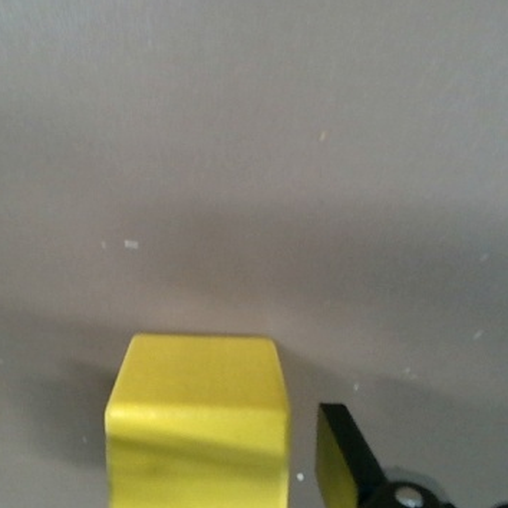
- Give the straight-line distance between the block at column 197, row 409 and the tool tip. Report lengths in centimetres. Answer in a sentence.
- The Euclidean distance from the gripper fingertips to the block at column 197, row 409 is 2.2 cm.
